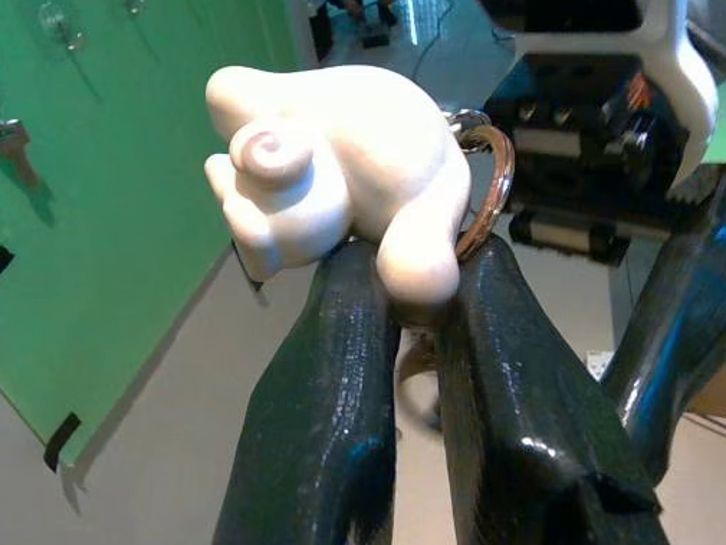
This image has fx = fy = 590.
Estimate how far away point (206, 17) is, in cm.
63.2
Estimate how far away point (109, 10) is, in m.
0.49
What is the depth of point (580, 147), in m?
0.15
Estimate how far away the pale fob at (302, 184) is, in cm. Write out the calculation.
True span: about 4.3 cm
Endpoints: (210, 183), (468, 188)
Apparent span = sqrt((468 - 210)^2 + (188 - 183)^2) = 258 px
Depth = focal length * true span / apparent span = 590 * 4.3 / 258 = 9.8 cm
